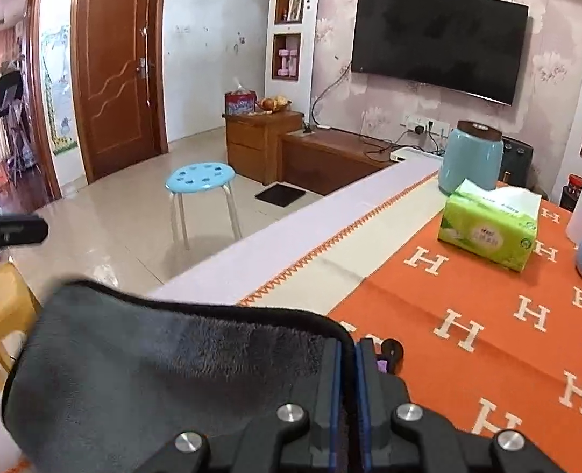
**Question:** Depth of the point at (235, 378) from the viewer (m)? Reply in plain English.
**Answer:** The point at (235, 378) sits about 0.15 metres away.

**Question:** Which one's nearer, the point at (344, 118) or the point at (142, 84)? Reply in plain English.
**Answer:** The point at (344, 118) is the nearer one.

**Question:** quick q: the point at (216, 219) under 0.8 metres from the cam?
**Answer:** No.

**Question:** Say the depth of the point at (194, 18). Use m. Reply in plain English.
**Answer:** Around 2.75 metres.

